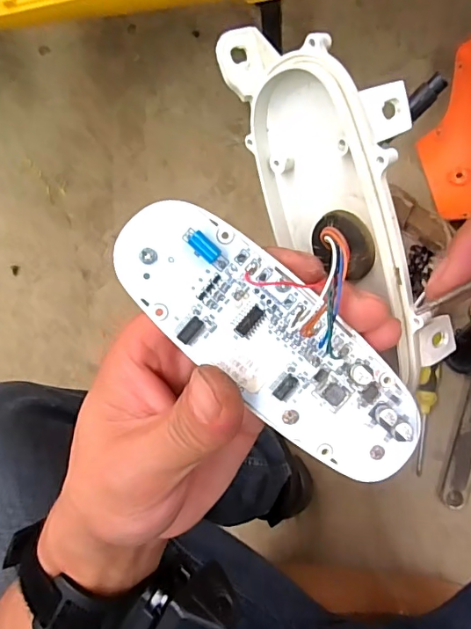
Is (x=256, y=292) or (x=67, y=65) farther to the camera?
(x=67, y=65)

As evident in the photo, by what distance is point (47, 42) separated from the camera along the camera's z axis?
2.821 feet

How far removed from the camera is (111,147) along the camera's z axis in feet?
2.719

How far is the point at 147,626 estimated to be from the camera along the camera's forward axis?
0.234 metres

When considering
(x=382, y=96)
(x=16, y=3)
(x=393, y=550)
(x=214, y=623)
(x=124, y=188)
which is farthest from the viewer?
(x=124, y=188)

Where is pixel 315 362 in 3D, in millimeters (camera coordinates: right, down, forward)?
(26, 16, 157)

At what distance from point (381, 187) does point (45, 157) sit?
82.2cm

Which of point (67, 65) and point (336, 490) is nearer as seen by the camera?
point (336, 490)

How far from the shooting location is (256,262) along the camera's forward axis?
155 millimetres

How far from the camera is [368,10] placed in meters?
0.709

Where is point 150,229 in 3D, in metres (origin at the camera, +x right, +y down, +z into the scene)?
(-0.026, -0.026, 0.153)

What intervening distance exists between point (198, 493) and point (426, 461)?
1.784 feet

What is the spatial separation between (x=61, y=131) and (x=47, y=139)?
1.07 inches

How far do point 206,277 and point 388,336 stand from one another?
0.063 meters

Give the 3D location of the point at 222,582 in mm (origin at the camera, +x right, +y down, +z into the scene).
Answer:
(-6, 133, 237)

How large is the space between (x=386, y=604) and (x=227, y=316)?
50.9cm

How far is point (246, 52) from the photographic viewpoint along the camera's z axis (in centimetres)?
17.8

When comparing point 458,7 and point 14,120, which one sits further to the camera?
point 14,120

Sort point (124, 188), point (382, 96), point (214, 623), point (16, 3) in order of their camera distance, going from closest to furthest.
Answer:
1. point (382, 96)
2. point (214, 623)
3. point (16, 3)
4. point (124, 188)

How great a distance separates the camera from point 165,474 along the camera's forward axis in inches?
6.61

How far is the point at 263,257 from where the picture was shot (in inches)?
6.10

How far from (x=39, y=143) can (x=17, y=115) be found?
0.211ft

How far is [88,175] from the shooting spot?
2.727ft
